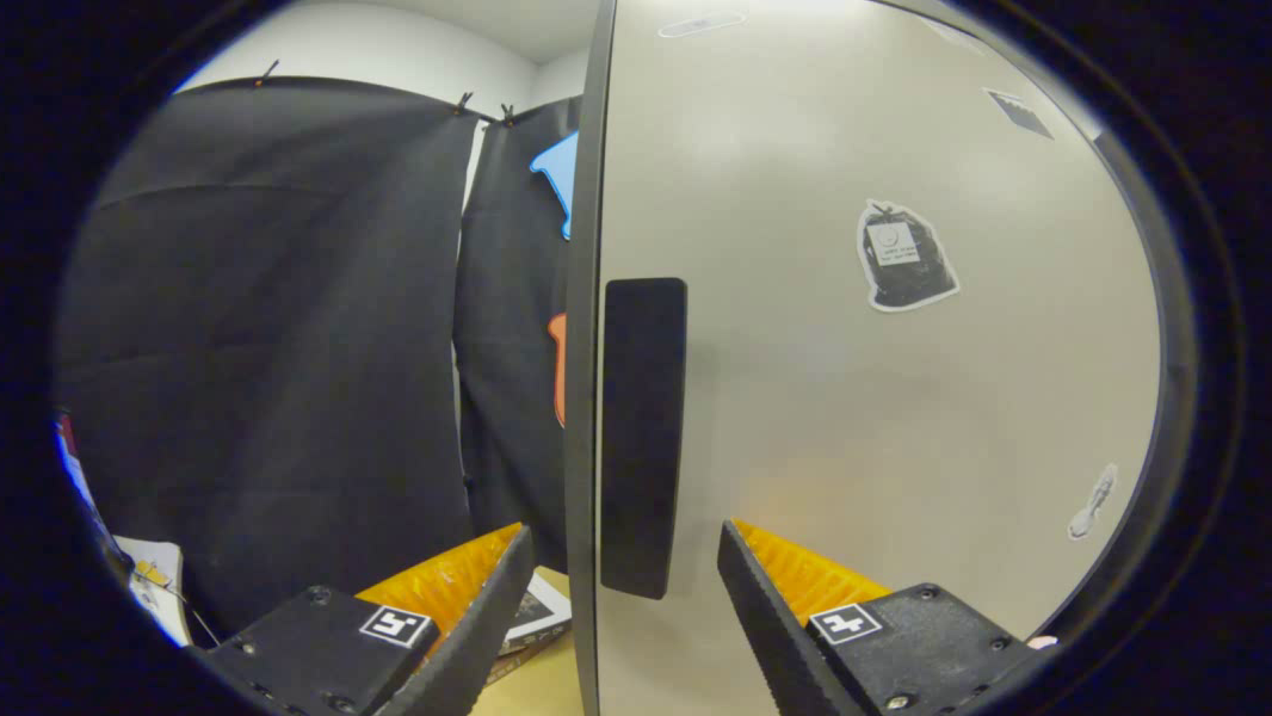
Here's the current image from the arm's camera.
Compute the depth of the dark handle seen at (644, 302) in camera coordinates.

about 12.4 cm

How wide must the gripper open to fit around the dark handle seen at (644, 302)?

about 2.8 cm

